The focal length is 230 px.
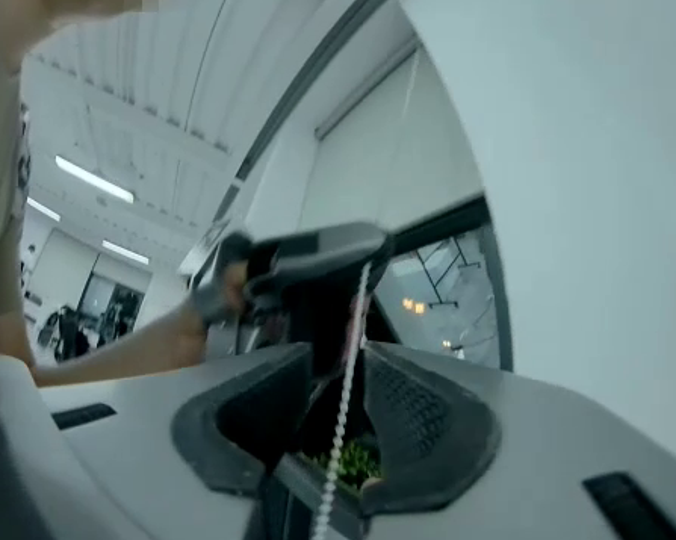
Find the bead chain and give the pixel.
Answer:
(336, 439)

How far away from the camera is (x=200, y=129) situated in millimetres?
1498

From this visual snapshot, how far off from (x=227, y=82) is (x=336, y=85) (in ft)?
2.795

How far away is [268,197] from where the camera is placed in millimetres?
898

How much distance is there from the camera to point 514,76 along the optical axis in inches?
4.99

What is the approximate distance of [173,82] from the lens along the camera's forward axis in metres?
1.075

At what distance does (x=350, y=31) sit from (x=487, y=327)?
2912mm

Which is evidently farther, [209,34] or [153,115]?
[153,115]

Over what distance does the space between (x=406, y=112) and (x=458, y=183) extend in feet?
1.287

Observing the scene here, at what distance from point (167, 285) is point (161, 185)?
4074mm

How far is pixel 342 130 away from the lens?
975 mm

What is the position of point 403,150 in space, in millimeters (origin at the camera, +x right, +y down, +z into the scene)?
(193, -344, 592)

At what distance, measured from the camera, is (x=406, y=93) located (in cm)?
64.9

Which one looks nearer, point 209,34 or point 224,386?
point 224,386

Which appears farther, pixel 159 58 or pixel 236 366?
pixel 159 58

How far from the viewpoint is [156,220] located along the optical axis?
109.76 inches

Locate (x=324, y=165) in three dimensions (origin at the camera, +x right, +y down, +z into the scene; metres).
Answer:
(-0.064, -0.487, 0.990)

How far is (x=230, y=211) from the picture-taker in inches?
87.31
